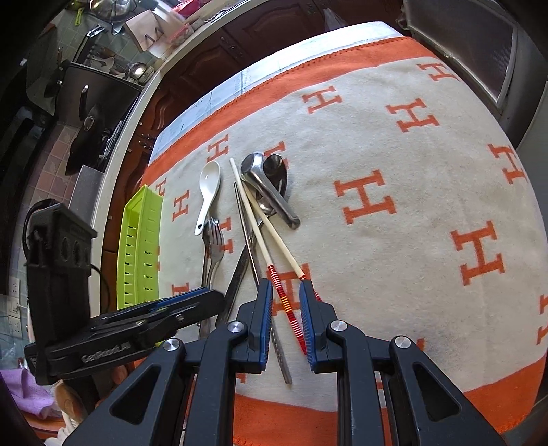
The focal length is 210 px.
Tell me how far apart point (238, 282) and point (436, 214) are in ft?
0.669

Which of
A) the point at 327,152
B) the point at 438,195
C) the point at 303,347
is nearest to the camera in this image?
the point at 438,195

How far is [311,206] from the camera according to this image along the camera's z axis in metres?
0.201

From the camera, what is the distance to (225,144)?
295mm

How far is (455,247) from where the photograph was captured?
0.127 metres

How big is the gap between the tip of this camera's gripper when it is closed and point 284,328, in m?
0.075

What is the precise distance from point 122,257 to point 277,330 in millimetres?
367

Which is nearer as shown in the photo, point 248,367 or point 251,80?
point 248,367

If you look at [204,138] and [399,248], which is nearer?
[399,248]

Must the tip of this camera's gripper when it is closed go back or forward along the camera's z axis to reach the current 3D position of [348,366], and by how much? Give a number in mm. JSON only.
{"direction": "back", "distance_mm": 72}

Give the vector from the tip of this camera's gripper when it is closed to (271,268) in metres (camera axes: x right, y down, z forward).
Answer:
(-0.013, -0.006, 0.068)

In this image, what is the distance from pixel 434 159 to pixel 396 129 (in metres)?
0.050

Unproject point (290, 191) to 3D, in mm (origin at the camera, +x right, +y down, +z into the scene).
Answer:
(7, -46, 215)

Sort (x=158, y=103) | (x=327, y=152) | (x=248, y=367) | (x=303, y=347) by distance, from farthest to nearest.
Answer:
(x=158, y=103) > (x=327, y=152) > (x=303, y=347) > (x=248, y=367)

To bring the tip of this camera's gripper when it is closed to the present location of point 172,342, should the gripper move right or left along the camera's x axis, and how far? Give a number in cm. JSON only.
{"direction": "left", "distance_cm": 4.5}

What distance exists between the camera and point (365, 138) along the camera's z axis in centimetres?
18.7

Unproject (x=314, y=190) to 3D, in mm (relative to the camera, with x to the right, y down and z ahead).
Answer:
(30, -44, 202)

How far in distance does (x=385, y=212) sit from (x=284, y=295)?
11.5cm

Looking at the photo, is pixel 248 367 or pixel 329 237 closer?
pixel 248 367

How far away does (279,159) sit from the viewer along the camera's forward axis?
201 millimetres

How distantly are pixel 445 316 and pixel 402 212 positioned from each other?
95 millimetres

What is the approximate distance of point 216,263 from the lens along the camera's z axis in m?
0.245

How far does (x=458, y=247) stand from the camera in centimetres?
12.6

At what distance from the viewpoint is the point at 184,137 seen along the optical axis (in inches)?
14.94

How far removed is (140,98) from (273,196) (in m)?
0.796

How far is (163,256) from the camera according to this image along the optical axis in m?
0.315

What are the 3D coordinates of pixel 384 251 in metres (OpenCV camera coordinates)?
(0.083, 0.012, 0.158)
